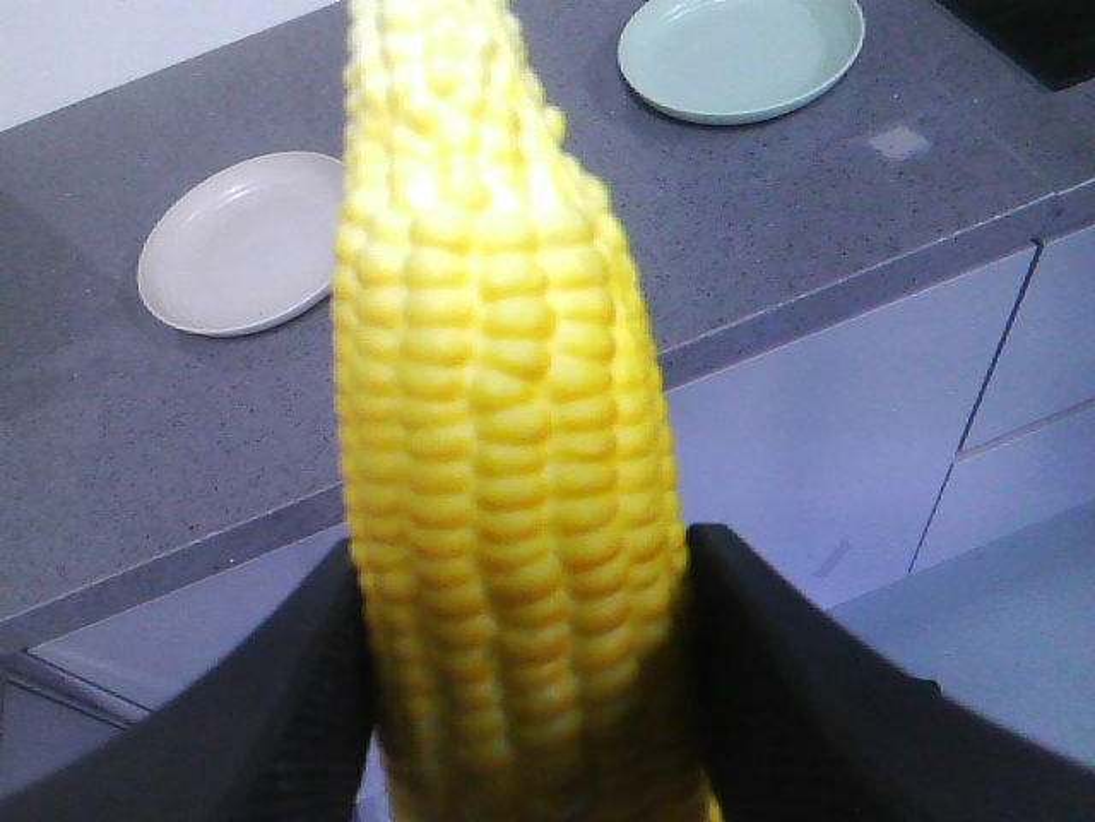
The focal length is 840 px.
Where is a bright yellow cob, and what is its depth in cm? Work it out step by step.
Location: (510, 475)
Edge pixels: (340, 431), (661, 395)
Apparent span = √((661 - 340)² + (431 - 395)²) = 323 px
True span ≈ 3.8 cm
Distance = focal length · true span / apparent span = 840 · 3.8 / 323 = 9.9 cm
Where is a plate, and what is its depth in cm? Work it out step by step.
Location: (709, 60)
Edge pixels: (620, 62), (852, 62)
Apparent span = 852 - 620 = 232 px
True span ≈ 18.4 cm
Distance = focal length · true span / apparent span = 840 · 18.4 / 232 = 66.6 cm
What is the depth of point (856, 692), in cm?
7.9
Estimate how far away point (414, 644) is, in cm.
9.7
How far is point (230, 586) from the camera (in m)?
0.61
